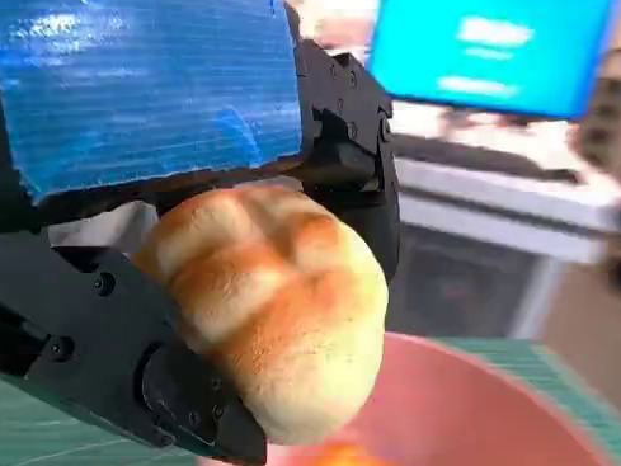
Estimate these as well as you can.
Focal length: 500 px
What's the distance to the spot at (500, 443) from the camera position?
About 0.30 metres.
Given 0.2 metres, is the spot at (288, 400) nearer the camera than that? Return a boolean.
True
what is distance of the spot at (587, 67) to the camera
About 1.27 metres.
